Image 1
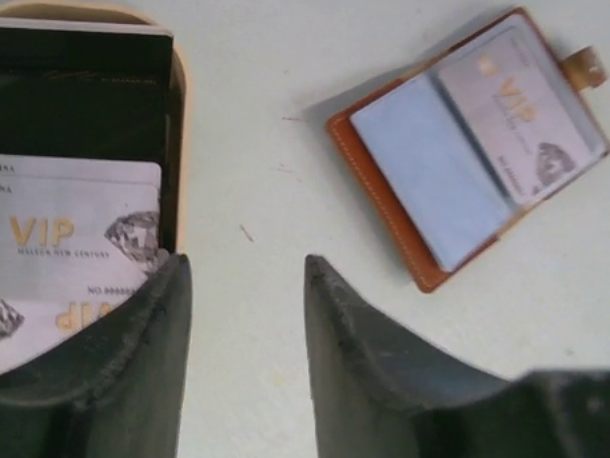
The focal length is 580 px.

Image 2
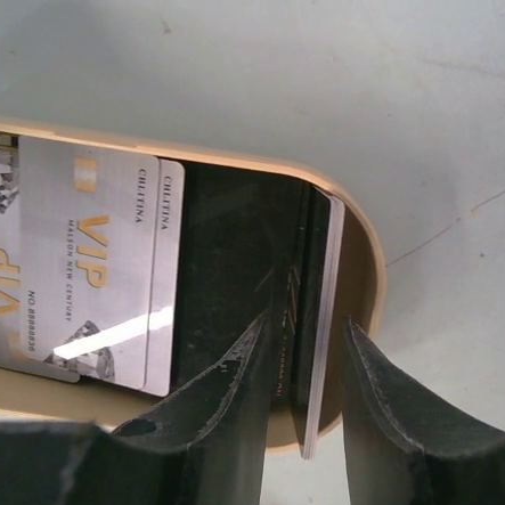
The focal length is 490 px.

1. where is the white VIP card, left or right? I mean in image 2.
left
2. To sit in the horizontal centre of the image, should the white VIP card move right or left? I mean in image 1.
left
